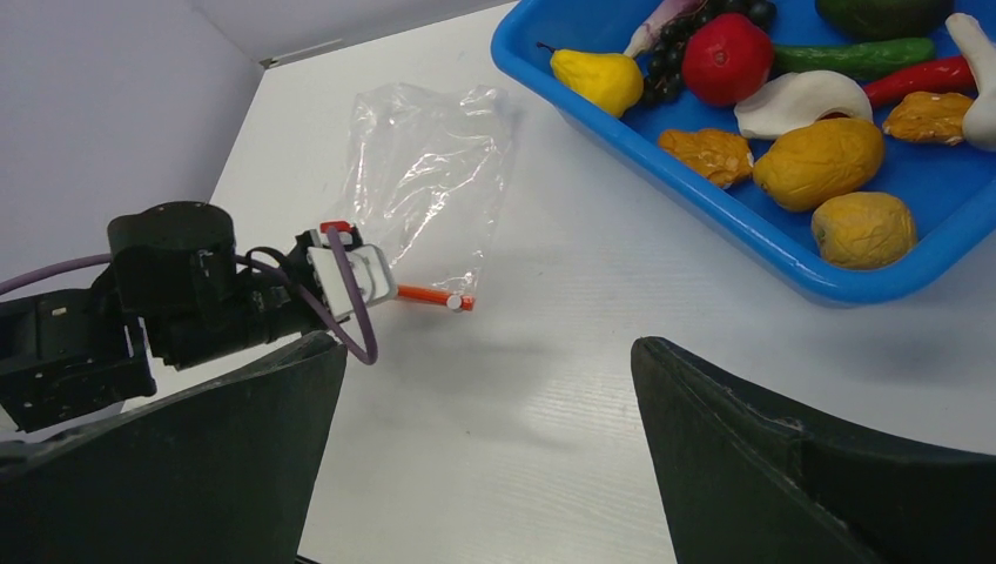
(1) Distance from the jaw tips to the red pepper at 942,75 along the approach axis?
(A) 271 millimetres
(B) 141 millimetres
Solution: A
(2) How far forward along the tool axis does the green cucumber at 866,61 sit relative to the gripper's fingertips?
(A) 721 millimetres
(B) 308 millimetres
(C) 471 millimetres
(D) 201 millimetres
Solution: B
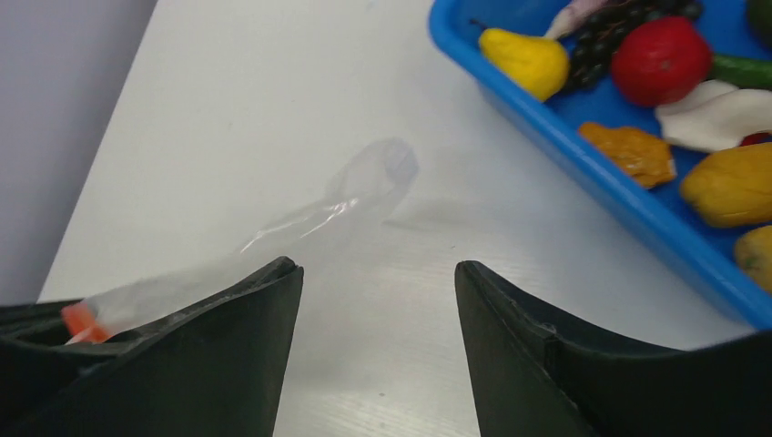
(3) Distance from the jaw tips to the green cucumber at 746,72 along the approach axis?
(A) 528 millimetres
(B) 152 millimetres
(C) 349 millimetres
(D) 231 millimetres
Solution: D
